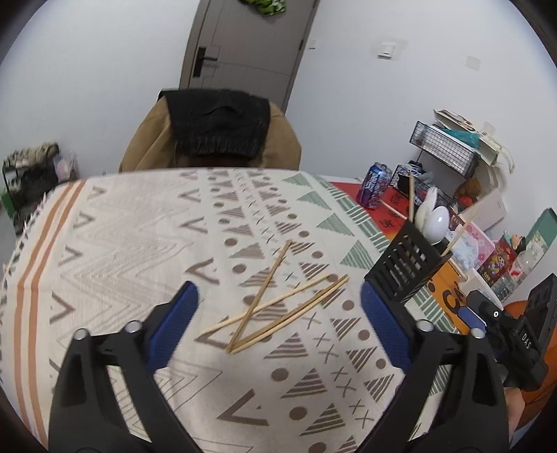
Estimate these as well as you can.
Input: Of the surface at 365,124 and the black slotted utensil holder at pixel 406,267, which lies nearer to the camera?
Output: The black slotted utensil holder at pixel 406,267.
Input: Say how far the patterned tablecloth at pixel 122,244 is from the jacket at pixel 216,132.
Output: 35.5 cm.
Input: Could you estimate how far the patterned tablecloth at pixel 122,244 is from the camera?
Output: 23.6 cm.
